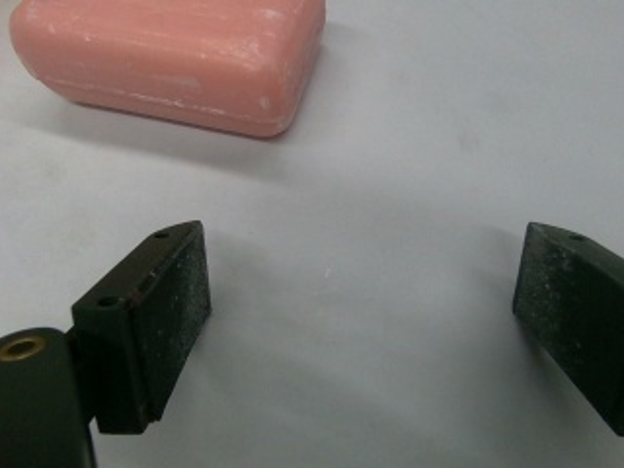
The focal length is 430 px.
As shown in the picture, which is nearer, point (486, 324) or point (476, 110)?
point (486, 324)

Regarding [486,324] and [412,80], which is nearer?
[486,324]

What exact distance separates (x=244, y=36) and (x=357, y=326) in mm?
77

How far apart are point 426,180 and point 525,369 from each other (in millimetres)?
55

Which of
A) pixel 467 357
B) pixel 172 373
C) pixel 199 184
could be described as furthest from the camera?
pixel 199 184

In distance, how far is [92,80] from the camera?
0.116 m

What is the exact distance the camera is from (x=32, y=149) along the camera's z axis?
128 millimetres

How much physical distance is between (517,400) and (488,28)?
0.126m

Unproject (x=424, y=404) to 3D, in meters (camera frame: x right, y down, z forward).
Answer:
(0.025, 0.038, 0.092)

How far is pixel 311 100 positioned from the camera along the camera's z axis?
0.134m

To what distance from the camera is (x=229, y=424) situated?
0.092 metres

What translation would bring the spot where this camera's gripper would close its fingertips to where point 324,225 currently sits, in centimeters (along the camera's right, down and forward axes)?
(-0.9, -0.9, 0.2)

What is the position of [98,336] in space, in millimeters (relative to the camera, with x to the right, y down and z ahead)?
(-29, 14, 59)

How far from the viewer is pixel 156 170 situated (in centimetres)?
12.3

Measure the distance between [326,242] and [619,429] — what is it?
70 millimetres

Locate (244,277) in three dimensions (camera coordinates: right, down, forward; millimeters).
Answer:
(-17, 11, 107)

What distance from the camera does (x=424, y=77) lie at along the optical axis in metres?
0.138

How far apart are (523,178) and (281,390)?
88mm

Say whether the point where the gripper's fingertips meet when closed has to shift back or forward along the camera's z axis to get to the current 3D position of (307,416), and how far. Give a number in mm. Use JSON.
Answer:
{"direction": "back", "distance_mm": 20}

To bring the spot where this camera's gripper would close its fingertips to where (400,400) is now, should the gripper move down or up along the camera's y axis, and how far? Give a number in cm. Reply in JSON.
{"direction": "down", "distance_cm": 3.0}

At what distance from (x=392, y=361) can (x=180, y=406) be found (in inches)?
1.90

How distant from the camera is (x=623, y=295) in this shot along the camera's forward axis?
62mm

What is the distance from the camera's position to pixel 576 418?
9.0 centimetres

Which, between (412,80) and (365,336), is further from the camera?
(412,80)

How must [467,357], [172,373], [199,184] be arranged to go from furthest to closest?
[199,184] → [467,357] → [172,373]

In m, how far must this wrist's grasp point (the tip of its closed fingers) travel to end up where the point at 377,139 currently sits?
0.038

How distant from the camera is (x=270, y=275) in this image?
10.7 centimetres
